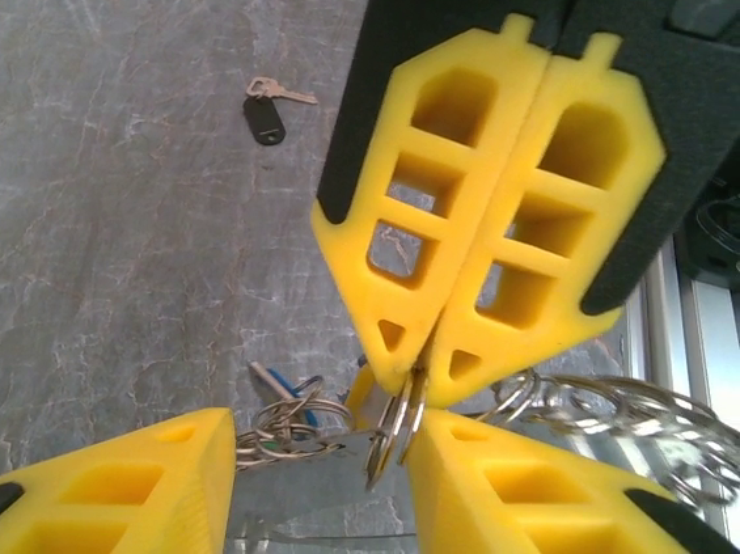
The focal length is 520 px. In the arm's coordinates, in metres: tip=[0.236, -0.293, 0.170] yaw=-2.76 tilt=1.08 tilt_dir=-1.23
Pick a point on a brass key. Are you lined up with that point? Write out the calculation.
Brass key: at (282, 92)
Going straight down, the gripper lands at: (297, 536)
Error right in the image ≈ -0.017 m
Error up in the image ≈ 0.288 m
Image right, in the arm's axes = (cos(yaw), sin(yaw)) = (cos(-2.76), sin(-2.76)) = (-0.928, -0.372)
Image up, in the arm's axes = (-sin(yaw), cos(yaw)) = (0.372, -0.928)
Move = error right * image right + error up * image up = -0.017 * (-0.928, -0.372) + 0.288 * (0.372, -0.928) = (0.123, -0.261) m
Target = tip + move = (0.236, -0.293) + (0.123, -0.261) = (0.359, -0.554) m
Distance to move = sqrt(0.123^2 + (-0.261)^2) = 0.289 m
Lined up (within 0.02 m)? 0.289 >= 0.02, so no
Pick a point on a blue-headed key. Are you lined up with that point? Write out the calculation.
Blue-headed key: at (282, 387)
Going straight down, the gripper lands at: (297, 536)
Error right in the image ≈ -0.009 m
Error up in the image ≈ 0.066 m
Image right, in the arm's axes = (cos(yaw), sin(yaw)) = (cos(-2.76), sin(-2.76)) = (-0.928, -0.372)
Image up, in the arm's axes = (-sin(yaw), cos(yaw)) = (0.372, -0.928)
Move = error right * image right + error up * image up = -0.009 * (-0.928, -0.372) + 0.066 * (0.372, -0.928) = (0.033, -0.058) m
Target = tip + move = (0.236, -0.293) + (0.033, -0.058) = (0.269, -0.351) m
Distance to move = sqrt(0.033^2 + (-0.058)^2) = 0.067 m
Lined up (within 0.02 m)? 0.067 >= 0.02, so no
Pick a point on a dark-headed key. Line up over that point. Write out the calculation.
Dark-headed key: at (265, 123)
Going straight down, the gripper lands at: (297, 536)
Error right in the image ≈ -0.028 m
Error up in the image ≈ 0.253 m
Image right, in the arm's axes = (cos(yaw), sin(yaw)) = (cos(-2.76), sin(-2.76)) = (-0.928, -0.372)
Image up, in the arm's axes = (-sin(yaw), cos(yaw)) = (0.372, -0.928)
Move = error right * image right + error up * image up = -0.028 * (-0.928, -0.372) + 0.253 * (0.372, -0.928) = (0.120, -0.224) m
Target = tip + move = (0.236, -0.293) + (0.120, -0.224) = (0.356, -0.517) m
Distance to move = sqrt(0.120^2 + (-0.224)^2) = 0.254 m
Already lined up (within 0.02 m)? 0.254 >= 0.02, so no
